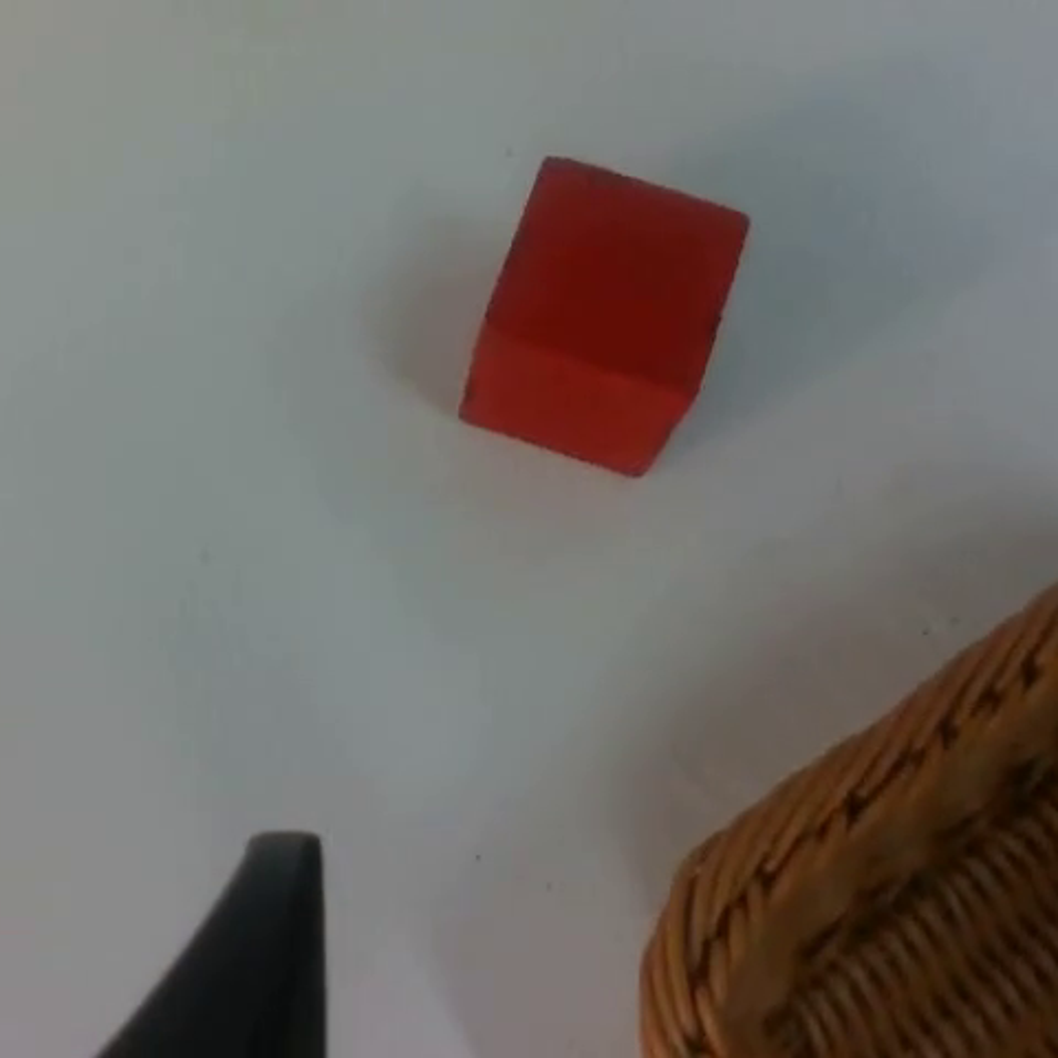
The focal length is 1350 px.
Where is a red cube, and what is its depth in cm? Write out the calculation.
Pixel: (605, 309)
Endpoints: (560, 450), (647, 184)
Apparent size = √((647 - 560)² + (450 - 184)²) = 280 px
Physical size ≈ 6.4 cm
Depth = focal length × physical size / apparent size = 1350 × 6.4 / 280 = 30.9 cm
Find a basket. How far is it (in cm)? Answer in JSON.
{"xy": [869, 915], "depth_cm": 29.1}
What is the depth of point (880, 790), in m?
0.246
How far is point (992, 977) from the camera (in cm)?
28.9
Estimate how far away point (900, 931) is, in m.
0.291
